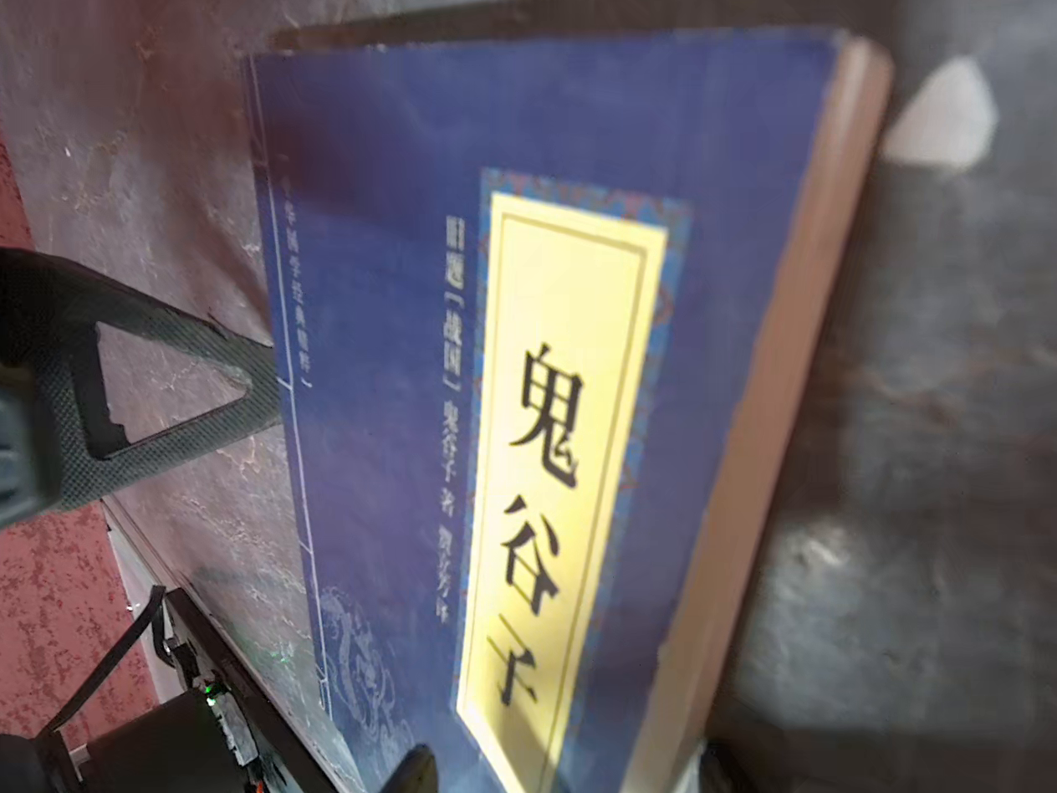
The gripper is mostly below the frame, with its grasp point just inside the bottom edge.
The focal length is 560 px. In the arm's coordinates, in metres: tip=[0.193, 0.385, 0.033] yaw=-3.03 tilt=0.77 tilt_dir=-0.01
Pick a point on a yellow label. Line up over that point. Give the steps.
Yellow label: at (566, 459)
Where the gripper would land: (559, 777)
Error right in the picture ~ -0.001 m
Error up in the picture ~ 0.053 m
Picture right, in the arm's axes = (cos(yaw), sin(yaw)) = (cos(-3.03), sin(-3.03)) = (-0.994, -0.111)
Picture up, in the arm's axes = (-sin(yaw), cos(yaw)) = (0.111, -0.994)
Move = error right * picture right + error up * picture up = -0.001 * (-0.994, -0.111) + 0.053 * (0.111, -0.994) = (0.007, -0.053) m
Target = tip + move = (0.193, 0.385) + (0.007, -0.053) = (0.200, 0.332) m
Distance to move = sqrt(0.007**2 + (-0.053)**2) = 0.053 m
Lined up already (within 0.02 m)? 0.053 >= 0.02, so no
